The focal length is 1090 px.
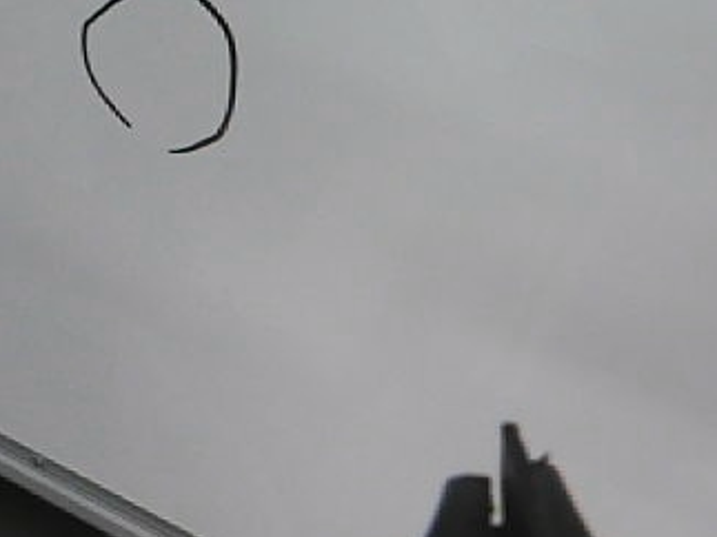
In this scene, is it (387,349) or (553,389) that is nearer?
(553,389)

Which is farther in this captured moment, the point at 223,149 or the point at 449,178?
the point at 223,149

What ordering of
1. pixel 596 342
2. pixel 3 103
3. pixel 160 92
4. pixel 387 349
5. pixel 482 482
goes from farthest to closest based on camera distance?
1. pixel 3 103
2. pixel 160 92
3. pixel 387 349
4. pixel 596 342
5. pixel 482 482

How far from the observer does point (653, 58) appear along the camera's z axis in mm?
326

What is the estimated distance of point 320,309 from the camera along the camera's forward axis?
0.408 m

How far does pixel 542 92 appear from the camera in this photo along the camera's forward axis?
34.7 cm

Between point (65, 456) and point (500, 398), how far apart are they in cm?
21.3

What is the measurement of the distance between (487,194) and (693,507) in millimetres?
123

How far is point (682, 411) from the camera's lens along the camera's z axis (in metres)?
0.343

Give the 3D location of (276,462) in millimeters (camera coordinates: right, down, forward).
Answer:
(-31, 75, 433)

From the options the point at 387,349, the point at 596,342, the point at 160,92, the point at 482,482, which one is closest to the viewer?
the point at 482,482

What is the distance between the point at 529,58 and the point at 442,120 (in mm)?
38

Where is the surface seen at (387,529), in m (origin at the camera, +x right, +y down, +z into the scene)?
(0.011, 0.097, 0.411)

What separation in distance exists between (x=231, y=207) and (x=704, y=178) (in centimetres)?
18.0

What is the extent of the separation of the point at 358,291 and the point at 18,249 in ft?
0.538

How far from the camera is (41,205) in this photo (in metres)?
0.469

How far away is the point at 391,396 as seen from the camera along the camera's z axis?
15.70 inches

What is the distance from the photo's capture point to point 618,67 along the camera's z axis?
333 millimetres

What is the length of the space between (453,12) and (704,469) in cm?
17.0

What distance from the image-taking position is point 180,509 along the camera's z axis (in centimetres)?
46.5

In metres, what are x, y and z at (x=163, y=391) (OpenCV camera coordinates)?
(-0.078, 0.050, 0.457)

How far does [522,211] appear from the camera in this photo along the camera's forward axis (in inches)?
14.11

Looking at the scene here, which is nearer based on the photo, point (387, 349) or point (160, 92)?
point (387, 349)
